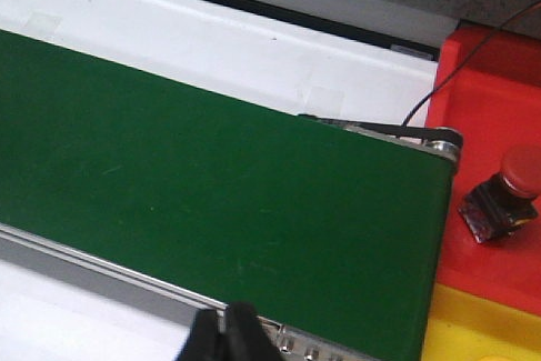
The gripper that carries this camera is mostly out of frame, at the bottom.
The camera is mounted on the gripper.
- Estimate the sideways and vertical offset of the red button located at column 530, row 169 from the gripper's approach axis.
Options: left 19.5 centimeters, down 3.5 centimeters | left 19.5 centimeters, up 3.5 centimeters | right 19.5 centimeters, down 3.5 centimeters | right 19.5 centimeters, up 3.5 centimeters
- right 19.5 centimeters, down 3.5 centimeters
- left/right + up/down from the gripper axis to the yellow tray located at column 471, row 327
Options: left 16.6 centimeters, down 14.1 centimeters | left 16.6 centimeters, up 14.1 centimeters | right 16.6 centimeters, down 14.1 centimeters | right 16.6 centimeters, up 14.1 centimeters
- right 16.6 centimeters, down 14.1 centimeters
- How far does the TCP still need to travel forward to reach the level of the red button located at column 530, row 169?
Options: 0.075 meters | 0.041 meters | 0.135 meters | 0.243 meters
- 0.243 meters
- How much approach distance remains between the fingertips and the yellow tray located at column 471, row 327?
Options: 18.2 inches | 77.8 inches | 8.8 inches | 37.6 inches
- 8.8 inches
